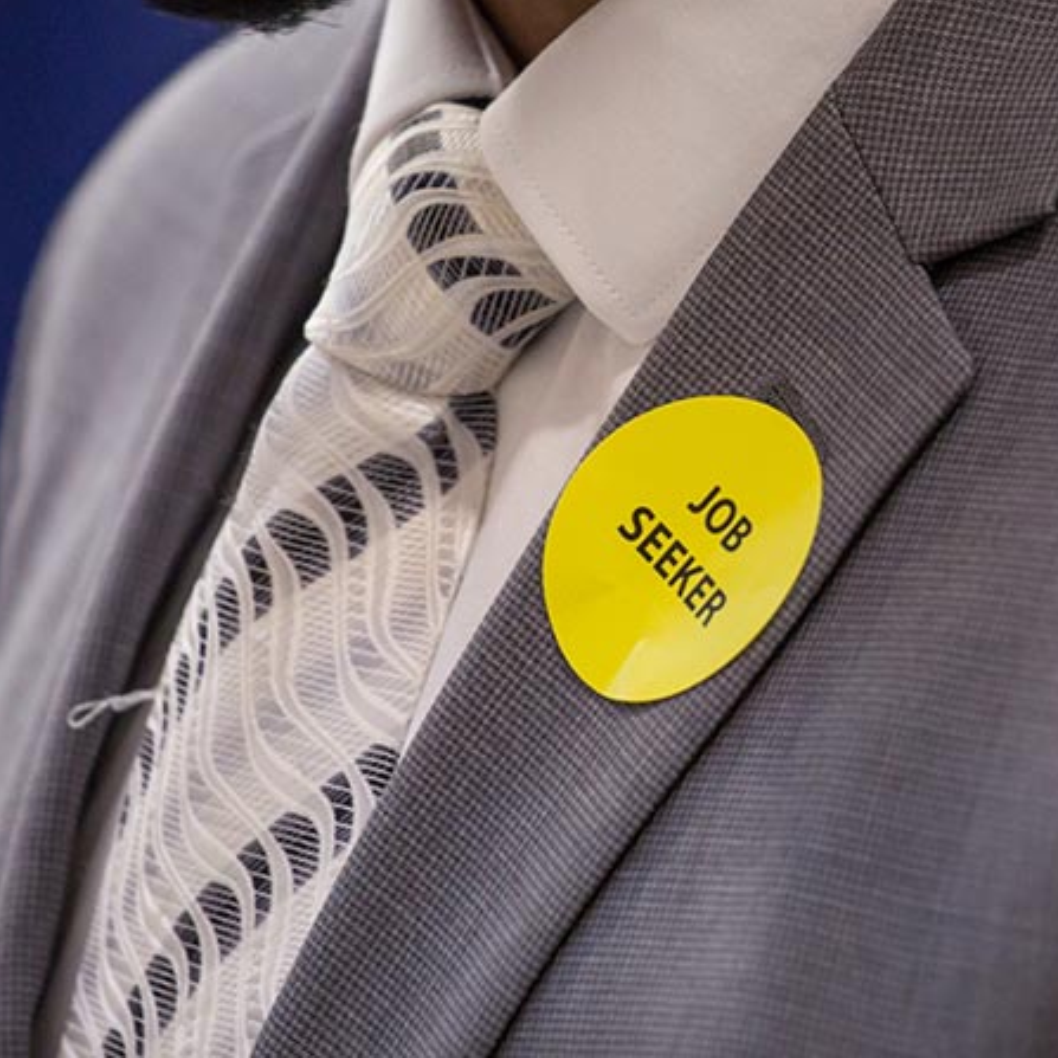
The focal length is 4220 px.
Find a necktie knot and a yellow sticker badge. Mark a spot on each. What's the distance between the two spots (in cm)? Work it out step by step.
Necktie knot: pixel (434, 266), depth ≈ 80.8 cm
Yellow sticker badge: pixel (680, 545), depth ≈ 74.9 cm
Difference across the image ≈ 7.1 cm
Depth difference = 80.8 - 74.9 = 5.9 cm
Total distance = √(difference across the image² + depth difference²) = √(7.1² + 5.9²) = 9.2 cm
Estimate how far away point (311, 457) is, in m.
0.83
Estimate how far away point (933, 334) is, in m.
0.74
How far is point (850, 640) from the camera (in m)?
0.73
